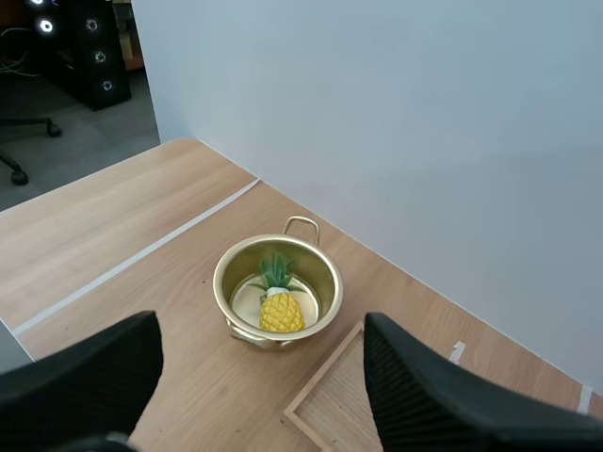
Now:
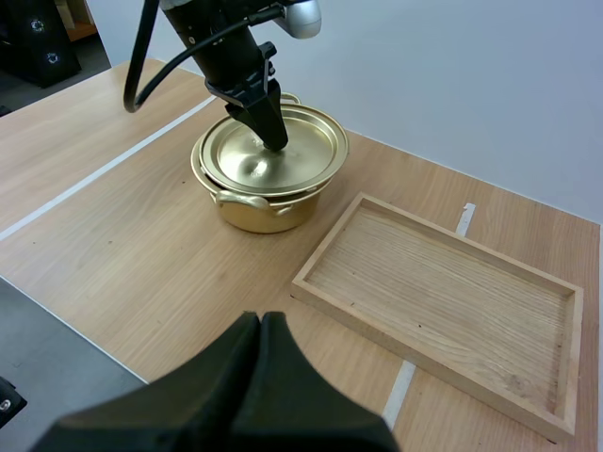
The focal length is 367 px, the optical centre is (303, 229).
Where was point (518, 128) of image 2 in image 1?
[513, 285]
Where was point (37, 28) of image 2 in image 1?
[99, 59]
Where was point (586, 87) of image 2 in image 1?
[574, 271]
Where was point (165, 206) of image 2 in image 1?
[184, 306]
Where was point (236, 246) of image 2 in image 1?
[240, 359]
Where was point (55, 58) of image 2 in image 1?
[109, 86]
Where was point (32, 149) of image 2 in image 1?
[78, 226]
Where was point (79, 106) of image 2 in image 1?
[125, 185]
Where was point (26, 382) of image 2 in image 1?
hidden
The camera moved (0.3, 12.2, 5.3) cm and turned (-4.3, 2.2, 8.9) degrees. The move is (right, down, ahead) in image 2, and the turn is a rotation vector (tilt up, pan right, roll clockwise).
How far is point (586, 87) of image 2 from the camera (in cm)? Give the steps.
In image 1: (574, 271)
Lens distortion: small
Without the rotation = (574, 271) rotated by (4.3, -2.2, -8.9) degrees = (553, 203)
Parallax in y = 203 - 87 = 116 px
Pixels from centre = 203 - 229 = -26 px
Depth = (focal length · move down - pixels from centre · move ahead) / parallax = (367 · 12.2 - (-26) · 5.3) / 116 = (4477.4 - (-137.8)) / 116 = 4615.2 / 116 = 39.8 cm
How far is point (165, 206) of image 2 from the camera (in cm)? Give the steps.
In image 1: (184, 306)
Lens distortion: small
Without the rotation = (184, 306) rotated by (4.3, -2.2, -8.9) degrees = (181, 297)
Parallax in y = 297 - 206 = 91 px
Pixels from centre = 297 - 229 = 68 px
Depth = (focal length · move down - pixels from centre · move ahead) / parallax = (367 · 12.2 - 68 · 5.3) / 91 = (4477.4 - 360.4) / 91 = 4117 / 91 = 45.2 cm
